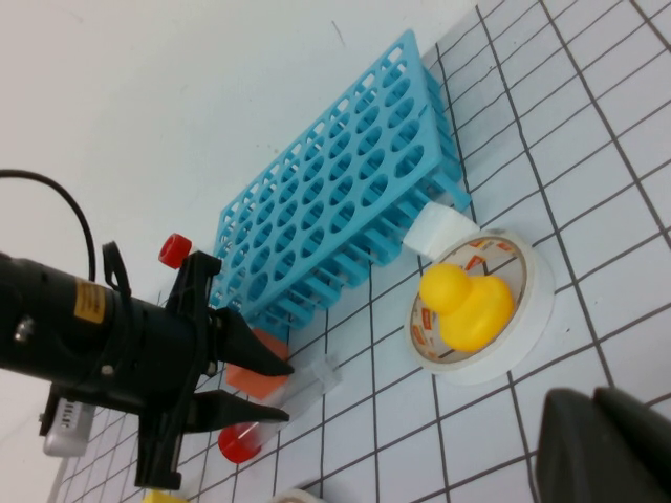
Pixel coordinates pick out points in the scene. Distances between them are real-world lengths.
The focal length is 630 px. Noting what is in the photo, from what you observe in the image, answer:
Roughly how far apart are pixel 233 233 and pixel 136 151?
0.190m

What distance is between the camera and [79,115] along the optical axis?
679 millimetres

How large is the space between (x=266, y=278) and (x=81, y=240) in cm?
41.1

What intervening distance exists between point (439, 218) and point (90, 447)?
0.515 metres

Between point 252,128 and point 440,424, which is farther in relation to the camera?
point 252,128

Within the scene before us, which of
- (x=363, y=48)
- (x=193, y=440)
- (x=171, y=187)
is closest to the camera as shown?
(x=193, y=440)

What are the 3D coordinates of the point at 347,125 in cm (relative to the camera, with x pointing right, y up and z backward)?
(1.7, 11.0, -51.4)

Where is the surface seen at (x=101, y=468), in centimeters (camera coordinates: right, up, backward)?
(-23.2, -21.6, -65.8)

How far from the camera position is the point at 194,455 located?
52.6 cm

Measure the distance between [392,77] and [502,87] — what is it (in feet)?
0.285

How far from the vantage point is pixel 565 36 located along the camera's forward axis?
0.443 metres

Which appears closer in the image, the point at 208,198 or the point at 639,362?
the point at 639,362

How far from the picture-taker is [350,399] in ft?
1.339

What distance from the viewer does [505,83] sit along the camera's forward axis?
46.7cm

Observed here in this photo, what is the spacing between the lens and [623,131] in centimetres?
35.6

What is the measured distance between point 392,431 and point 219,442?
0.463ft

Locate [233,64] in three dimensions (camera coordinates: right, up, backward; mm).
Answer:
(-93, 194, -630)

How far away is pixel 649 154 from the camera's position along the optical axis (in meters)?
0.333

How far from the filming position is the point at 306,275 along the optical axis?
1.526 feet

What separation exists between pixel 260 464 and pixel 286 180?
252mm

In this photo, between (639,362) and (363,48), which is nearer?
(639,362)

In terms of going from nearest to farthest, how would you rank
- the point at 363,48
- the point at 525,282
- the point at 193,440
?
the point at 525,282, the point at 193,440, the point at 363,48

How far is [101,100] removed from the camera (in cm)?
66.6
